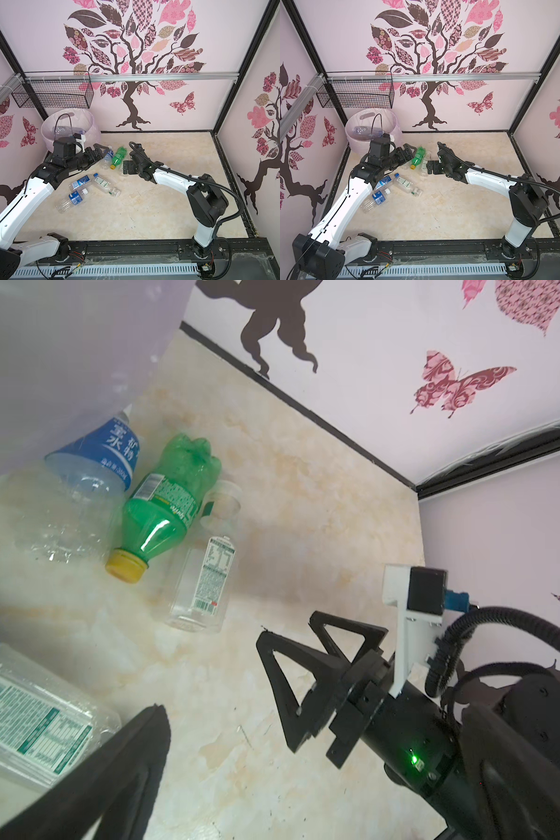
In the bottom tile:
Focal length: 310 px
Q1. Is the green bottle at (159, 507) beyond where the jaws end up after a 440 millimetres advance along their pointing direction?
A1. No

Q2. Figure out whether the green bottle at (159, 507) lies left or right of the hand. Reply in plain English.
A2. From the hand's current position, the green bottle at (159, 507) is to the left.

